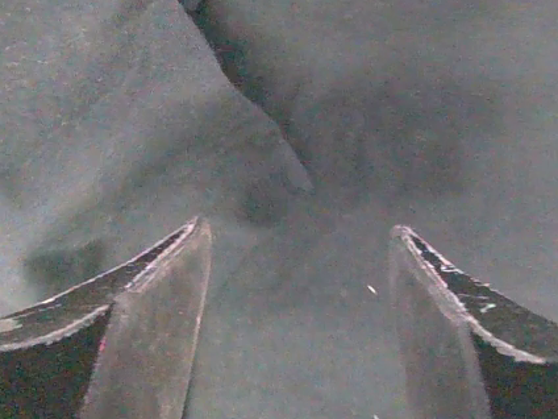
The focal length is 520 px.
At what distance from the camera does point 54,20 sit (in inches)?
6.52

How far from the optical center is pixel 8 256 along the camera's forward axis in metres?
0.192

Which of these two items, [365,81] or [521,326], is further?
[365,81]

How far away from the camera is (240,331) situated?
20.8 centimetres

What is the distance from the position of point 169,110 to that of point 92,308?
0.325 ft

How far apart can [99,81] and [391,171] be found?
4.08 inches

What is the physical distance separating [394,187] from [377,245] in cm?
2.4

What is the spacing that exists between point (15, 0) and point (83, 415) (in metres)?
0.140

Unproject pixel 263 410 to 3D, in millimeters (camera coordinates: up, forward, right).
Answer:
(-84, 222, -6)

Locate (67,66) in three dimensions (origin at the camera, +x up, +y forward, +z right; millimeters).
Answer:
(46, 169, -68)

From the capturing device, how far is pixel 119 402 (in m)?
0.089

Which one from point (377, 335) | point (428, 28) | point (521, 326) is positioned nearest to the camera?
point (521, 326)

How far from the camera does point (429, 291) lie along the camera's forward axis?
0.096 meters

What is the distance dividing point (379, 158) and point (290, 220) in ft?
0.129

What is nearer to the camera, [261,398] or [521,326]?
[521,326]

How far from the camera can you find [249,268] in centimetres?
19.5

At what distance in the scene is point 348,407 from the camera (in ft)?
0.728

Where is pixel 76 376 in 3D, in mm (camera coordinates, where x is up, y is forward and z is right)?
(-23, 74, -27)

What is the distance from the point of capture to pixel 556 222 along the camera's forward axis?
190 mm

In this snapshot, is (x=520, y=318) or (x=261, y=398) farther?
(x=261, y=398)

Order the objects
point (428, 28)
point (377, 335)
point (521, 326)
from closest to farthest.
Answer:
point (521, 326) → point (428, 28) → point (377, 335)

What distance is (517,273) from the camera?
0.198 metres
